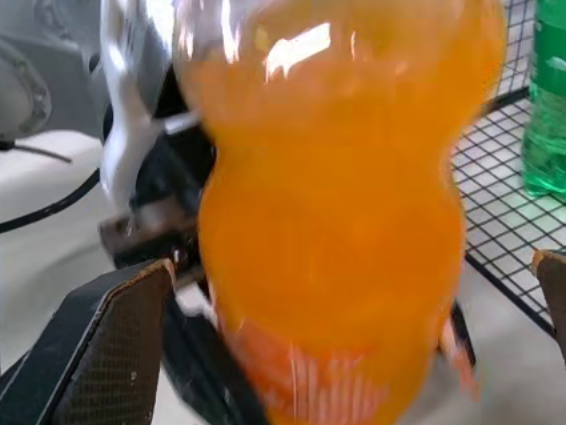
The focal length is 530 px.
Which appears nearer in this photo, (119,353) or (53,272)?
(119,353)

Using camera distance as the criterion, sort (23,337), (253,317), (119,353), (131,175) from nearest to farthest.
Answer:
(119,353)
(253,317)
(131,175)
(23,337)

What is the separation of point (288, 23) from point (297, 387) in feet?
0.255

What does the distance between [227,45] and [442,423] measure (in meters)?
0.166

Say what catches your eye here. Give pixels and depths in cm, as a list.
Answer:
- bottle (330, 241): 9.9 cm

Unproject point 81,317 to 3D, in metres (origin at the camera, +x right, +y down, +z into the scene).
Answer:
(-0.027, 0.014, 0.071)

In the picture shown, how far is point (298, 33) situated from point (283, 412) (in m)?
0.087

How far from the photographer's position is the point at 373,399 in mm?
123

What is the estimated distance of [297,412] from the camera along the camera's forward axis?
0.404ft

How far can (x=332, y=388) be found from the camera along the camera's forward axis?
118mm

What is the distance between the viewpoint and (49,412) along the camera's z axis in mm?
57

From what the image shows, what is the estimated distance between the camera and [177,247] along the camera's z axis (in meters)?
0.148

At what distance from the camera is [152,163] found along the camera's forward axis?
0.156 metres

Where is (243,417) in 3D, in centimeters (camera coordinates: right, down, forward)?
(-0.9, 4.9, 12.1)

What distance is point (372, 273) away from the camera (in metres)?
0.103

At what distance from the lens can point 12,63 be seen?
0.649 feet

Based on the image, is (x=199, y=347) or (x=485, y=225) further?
(x=485, y=225)

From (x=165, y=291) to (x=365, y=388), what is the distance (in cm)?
5.5
